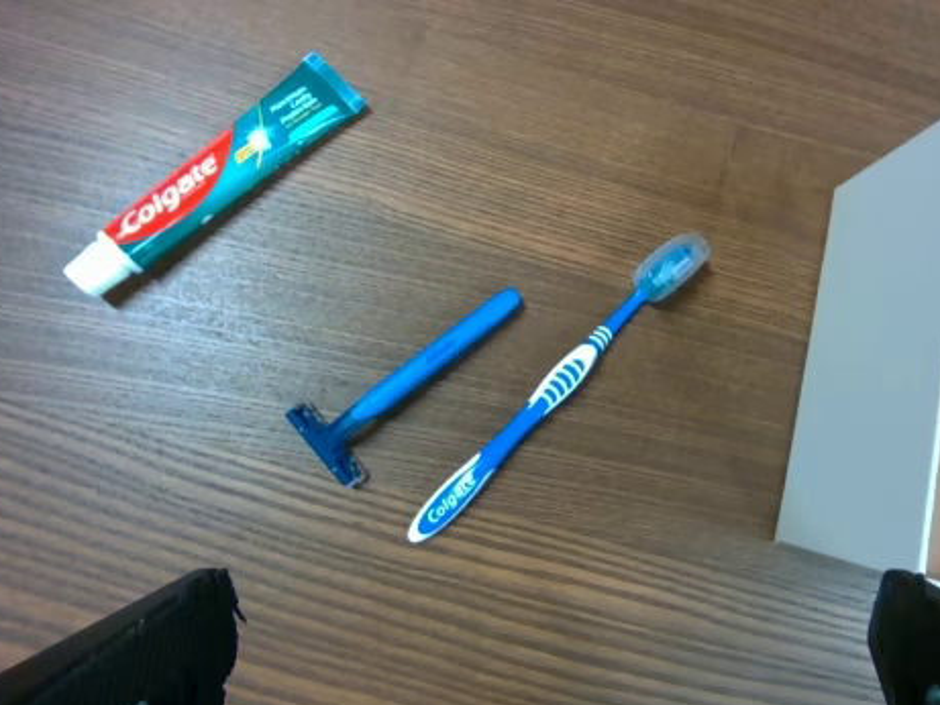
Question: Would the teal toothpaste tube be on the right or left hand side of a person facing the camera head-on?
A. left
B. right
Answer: B.

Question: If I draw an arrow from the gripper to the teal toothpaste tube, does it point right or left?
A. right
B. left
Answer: B.

